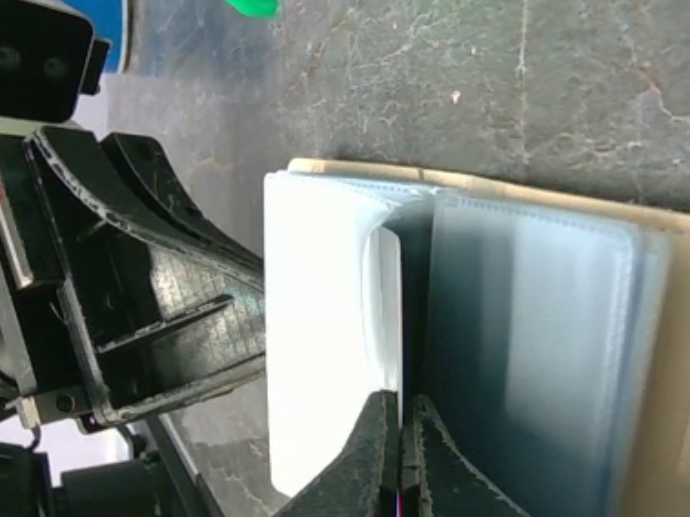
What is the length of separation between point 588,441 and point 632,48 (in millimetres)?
64

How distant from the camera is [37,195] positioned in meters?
0.244

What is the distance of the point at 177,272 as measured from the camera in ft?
0.767

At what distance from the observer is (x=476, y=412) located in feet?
0.453

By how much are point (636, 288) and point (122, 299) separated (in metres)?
0.185

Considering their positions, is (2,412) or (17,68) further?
(2,412)

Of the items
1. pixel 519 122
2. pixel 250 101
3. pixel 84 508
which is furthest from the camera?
pixel 84 508

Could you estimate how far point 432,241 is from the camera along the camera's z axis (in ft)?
0.501

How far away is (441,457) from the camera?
0.344 ft

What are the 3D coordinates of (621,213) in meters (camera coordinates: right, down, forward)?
(0.045, -0.007, 0.113)

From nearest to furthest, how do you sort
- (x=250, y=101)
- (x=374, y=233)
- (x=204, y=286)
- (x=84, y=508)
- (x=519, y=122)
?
(x=519, y=122), (x=374, y=233), (x=204, y=286), (x=250, y=101), (x=84, y=508)

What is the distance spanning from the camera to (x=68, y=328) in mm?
239

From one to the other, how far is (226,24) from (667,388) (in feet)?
0.842

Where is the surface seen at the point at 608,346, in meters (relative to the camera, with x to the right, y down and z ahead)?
(0.040, 0.013, 0.105)

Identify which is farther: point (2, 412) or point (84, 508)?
point (84, 508)

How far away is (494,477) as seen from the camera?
13.4cm

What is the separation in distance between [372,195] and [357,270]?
18 millimetres

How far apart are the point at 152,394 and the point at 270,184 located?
0.287ft

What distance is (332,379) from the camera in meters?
0.182

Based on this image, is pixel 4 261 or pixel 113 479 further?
pixel 113 479

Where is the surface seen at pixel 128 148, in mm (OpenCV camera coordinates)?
(-77, -39, 267)

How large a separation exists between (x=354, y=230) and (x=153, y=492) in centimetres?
32.5

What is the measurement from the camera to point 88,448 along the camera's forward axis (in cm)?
58.4
